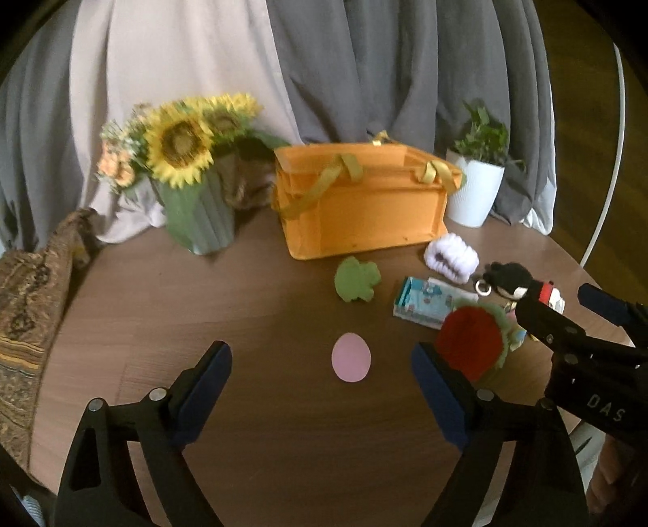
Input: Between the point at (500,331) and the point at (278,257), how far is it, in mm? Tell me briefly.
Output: Going straight from the point at (278,257) to the point at (500,331) covers 322 mm.
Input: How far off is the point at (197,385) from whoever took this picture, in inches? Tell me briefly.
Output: In this image, the depth of the point at (197,385) is roughly 3 in.
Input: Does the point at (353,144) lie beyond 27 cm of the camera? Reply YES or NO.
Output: YES
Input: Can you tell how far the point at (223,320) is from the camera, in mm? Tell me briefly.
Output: The distance from the camera to the point at (223,320) is 288 mm.
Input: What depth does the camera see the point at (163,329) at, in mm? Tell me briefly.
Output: The camera sees the point at (163,329) at a depth of 271 mm.
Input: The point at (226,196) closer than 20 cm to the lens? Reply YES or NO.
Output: NO
